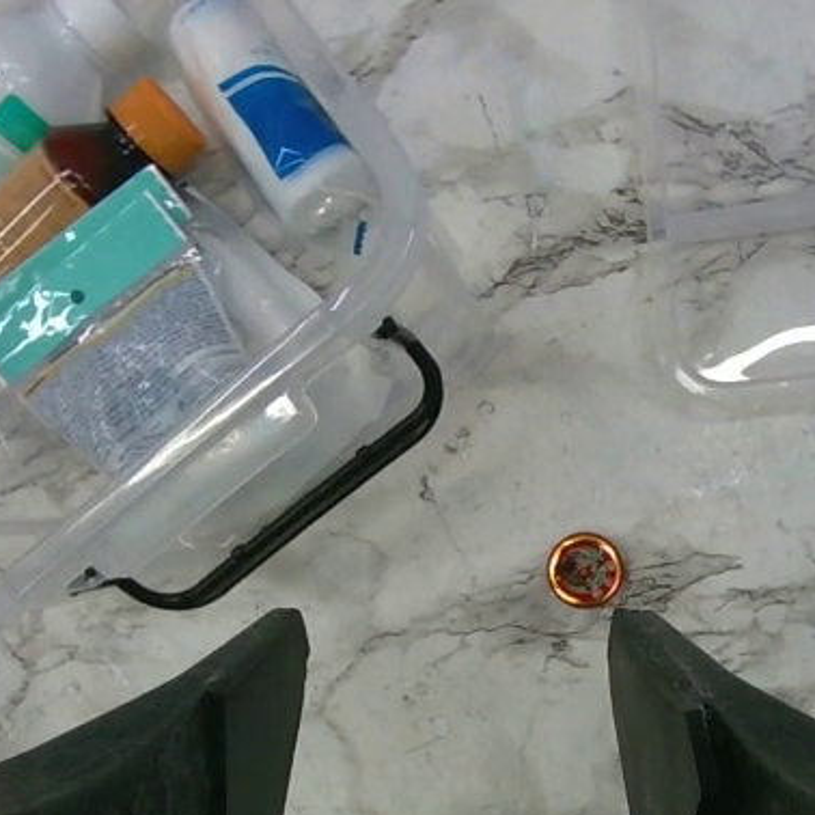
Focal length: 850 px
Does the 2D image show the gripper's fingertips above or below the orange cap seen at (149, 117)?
Below
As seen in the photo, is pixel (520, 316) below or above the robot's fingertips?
Above
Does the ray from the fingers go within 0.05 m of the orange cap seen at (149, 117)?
Nope
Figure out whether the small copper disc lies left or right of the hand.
right
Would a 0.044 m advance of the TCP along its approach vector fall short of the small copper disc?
Yep
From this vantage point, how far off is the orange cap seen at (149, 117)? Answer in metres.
0.279
